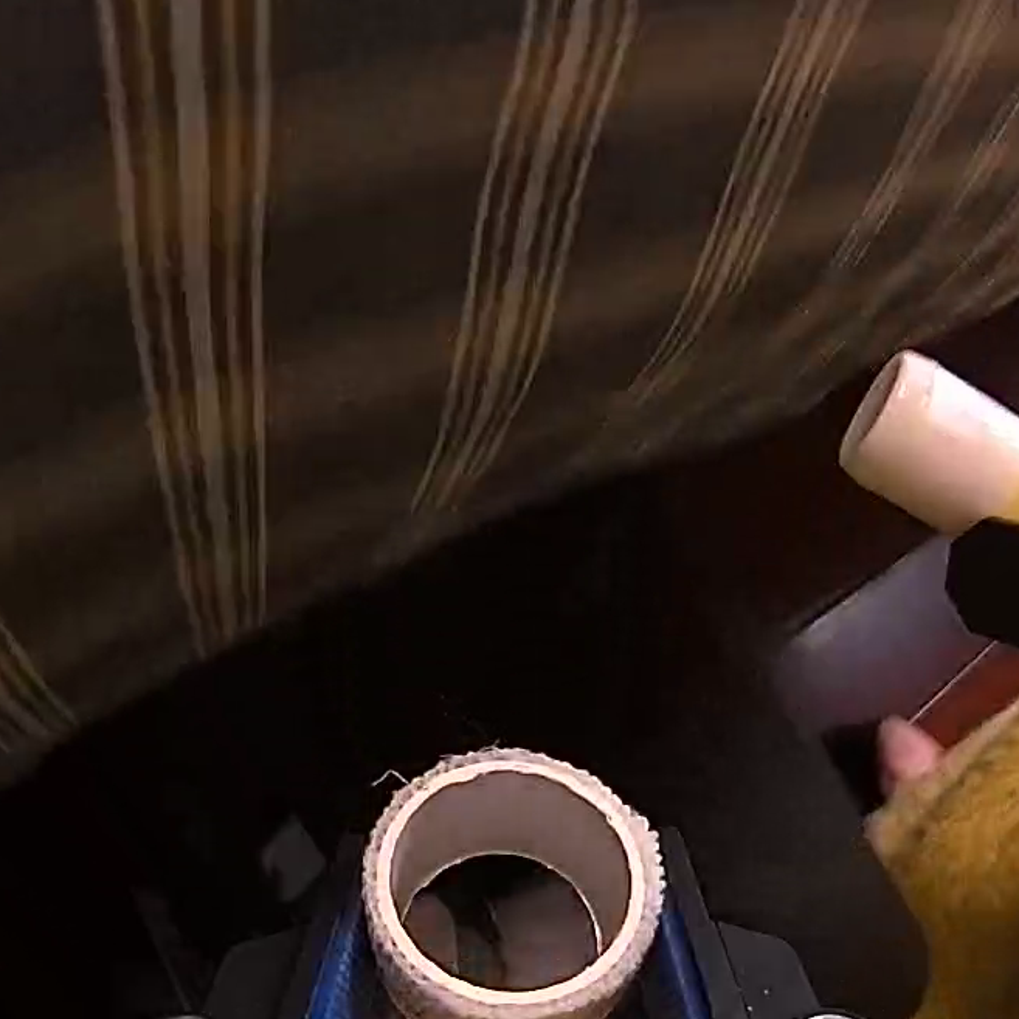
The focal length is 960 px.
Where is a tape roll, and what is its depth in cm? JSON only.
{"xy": [497, 801], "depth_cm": 11.3}
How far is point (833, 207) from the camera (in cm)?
13.8
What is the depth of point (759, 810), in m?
0.273
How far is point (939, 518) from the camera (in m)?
0.137
